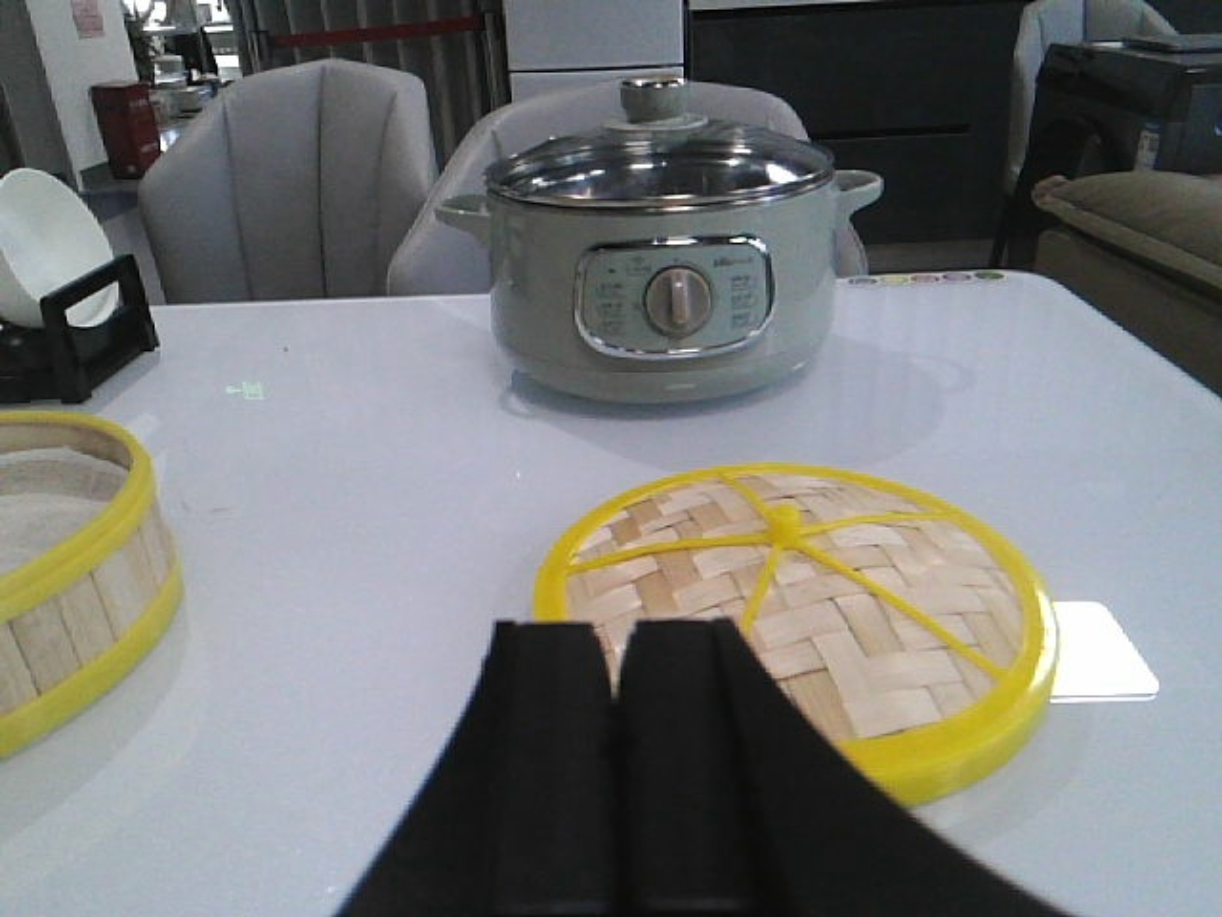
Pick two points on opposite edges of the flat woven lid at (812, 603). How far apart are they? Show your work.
Actual size ≈ 21.7 cm
Edges: (597, 509), (1047, 705)
Size in pixels = √((1047 - 597)² + (705 - 509)²) = 491 px
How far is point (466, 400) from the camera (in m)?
0.66
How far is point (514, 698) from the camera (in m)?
0.10
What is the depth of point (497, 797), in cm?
8.2
